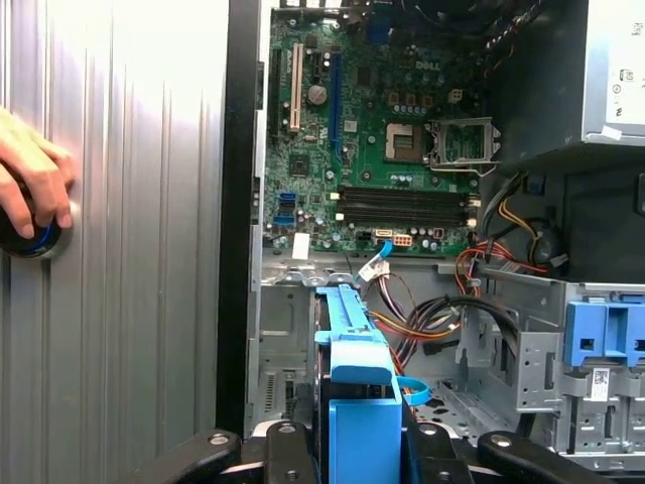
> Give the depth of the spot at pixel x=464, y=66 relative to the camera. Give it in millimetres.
Roughly 423 mm from the viewpoint.
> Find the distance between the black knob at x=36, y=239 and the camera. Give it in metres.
Maybe 0.380 m.
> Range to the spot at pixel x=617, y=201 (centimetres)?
The spot at pixel x=617, y=201 sits about 37.5 cm away.
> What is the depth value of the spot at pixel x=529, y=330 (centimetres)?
About 33.4 cm from the camera.
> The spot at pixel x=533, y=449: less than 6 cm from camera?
No
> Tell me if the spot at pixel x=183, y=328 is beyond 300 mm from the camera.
Yes
